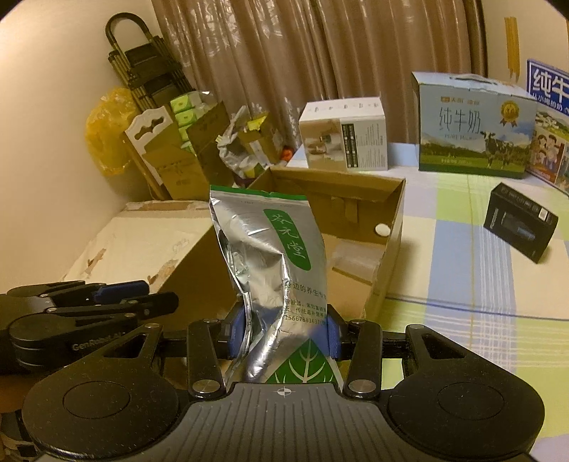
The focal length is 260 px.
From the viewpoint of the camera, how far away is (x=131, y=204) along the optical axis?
1370mm

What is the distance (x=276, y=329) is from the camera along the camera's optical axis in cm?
10.4

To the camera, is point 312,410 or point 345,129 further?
point 345,129

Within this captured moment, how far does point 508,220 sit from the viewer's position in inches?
12.11

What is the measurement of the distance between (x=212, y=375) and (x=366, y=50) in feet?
4.885

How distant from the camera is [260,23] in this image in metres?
1.080

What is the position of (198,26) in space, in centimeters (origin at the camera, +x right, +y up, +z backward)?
(-54.0, 136.6, -116.1)

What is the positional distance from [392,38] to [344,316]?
4.513 feet

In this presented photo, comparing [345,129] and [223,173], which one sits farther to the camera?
[223,173]

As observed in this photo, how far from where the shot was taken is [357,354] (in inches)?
2.84

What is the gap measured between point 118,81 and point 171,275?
1.592 m

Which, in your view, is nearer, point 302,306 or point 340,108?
point 302,306

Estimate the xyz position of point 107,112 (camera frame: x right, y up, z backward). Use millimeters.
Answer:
(-907, 680, -1000)

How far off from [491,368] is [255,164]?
1.094 metres

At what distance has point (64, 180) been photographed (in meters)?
1.014

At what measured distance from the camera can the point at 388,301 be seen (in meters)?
0.335

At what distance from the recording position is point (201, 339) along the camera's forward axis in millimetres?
80

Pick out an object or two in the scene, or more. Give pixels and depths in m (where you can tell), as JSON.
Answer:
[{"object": "silver foil pouch", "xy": [274, 256], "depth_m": 0.119}, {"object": "black box", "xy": [519, 220]}]
